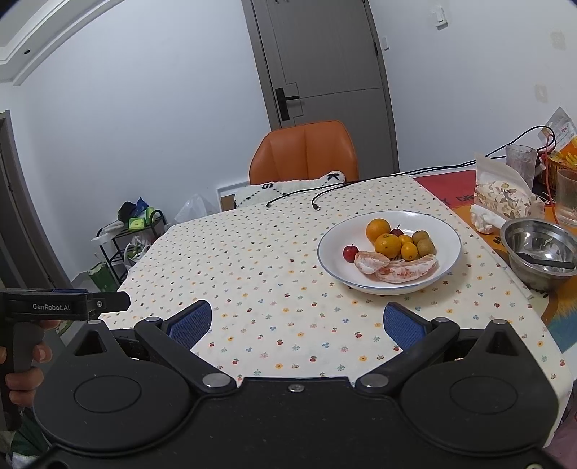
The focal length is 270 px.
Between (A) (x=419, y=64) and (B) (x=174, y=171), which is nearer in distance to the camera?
(A) (x=419, y=64)

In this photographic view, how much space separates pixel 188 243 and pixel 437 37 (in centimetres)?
135.5

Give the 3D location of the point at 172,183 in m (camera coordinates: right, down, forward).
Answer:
(-0.966, -0.430, 1.910)

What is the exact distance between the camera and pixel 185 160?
72.50 inches

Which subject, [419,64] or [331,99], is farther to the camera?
[331,99]

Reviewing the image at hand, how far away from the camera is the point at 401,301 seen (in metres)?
0.31

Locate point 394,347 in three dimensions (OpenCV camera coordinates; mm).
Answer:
(103, 115, 255)

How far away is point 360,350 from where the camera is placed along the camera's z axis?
264 millimetres

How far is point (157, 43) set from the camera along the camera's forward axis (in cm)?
140.4

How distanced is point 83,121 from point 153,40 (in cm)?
91.0

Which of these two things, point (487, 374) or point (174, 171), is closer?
point (487, 374)

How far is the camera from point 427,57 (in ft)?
3.40

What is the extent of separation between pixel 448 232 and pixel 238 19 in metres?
1.95

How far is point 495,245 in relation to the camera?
0.35 meters

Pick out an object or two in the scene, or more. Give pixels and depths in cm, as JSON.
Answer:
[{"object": "steel bowl", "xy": [519, 237], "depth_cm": 30.6}, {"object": "white bowl", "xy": [447, 248], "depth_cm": 34.0}]

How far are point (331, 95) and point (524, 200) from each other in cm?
164.5

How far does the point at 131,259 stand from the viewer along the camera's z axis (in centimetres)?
173.4

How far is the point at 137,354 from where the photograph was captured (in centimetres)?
7.6
